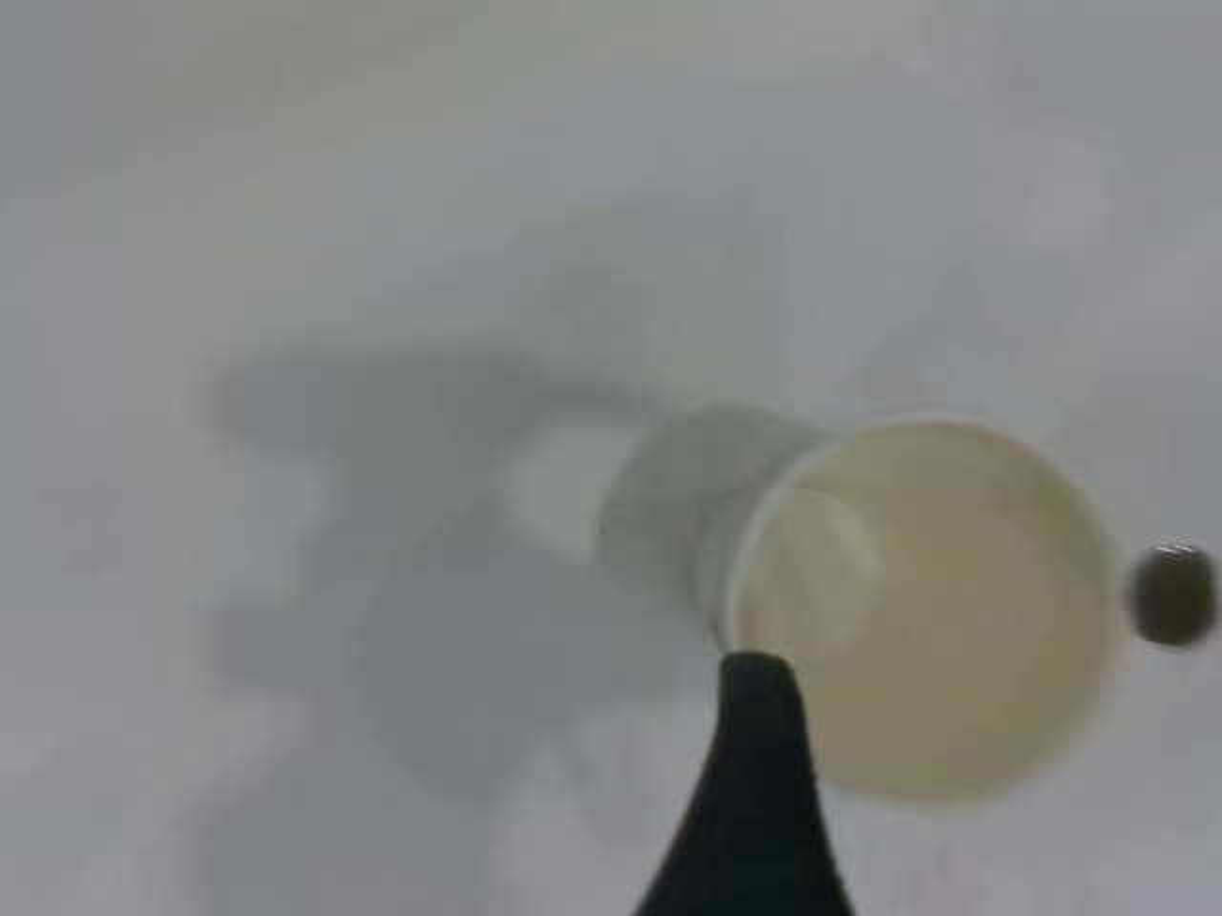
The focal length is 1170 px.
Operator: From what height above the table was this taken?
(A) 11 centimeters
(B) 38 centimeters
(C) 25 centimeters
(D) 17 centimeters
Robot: B
